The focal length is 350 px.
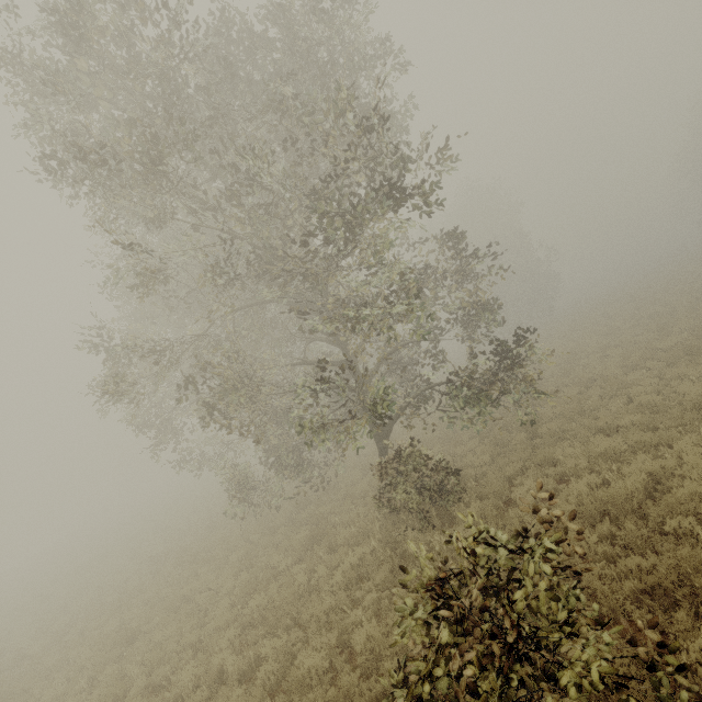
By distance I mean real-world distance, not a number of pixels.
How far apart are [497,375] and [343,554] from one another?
7.09 meters

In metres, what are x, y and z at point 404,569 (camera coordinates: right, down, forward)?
(0.60, 2.47, 3.96)

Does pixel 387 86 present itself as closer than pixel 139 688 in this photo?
No

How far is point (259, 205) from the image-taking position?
8469 millimetres

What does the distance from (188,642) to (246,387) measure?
23.1 feet

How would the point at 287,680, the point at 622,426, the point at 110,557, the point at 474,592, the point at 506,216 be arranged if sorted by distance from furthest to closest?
the point at 506,216
the point at 110,557
the point at 622,426
the point at 287,680
the point at 474,592

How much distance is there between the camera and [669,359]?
13367 mm

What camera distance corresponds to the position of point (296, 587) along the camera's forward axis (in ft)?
31.7

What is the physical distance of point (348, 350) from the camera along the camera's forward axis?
13.1 metres

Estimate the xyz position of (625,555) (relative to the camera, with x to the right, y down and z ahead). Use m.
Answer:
(4.99, 3.71, 6.37)

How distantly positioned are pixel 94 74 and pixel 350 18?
6664mm

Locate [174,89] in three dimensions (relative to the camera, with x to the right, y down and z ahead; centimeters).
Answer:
(-453, -673, 902)

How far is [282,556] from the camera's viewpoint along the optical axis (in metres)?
12.0

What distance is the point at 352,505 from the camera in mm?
13562

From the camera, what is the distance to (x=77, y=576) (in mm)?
22516

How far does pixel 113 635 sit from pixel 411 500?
1084cm

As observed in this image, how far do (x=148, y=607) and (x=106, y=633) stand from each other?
4.47 feet

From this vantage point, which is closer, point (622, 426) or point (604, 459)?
point (604, 459)

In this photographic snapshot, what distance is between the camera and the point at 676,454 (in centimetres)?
795

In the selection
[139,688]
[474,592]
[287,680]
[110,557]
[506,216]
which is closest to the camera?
[474,592]

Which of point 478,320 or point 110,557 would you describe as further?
point 110,557
